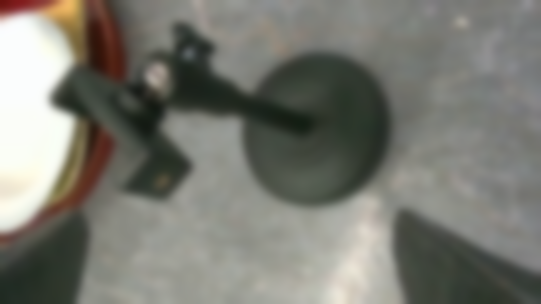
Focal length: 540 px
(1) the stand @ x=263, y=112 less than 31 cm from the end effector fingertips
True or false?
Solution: True.
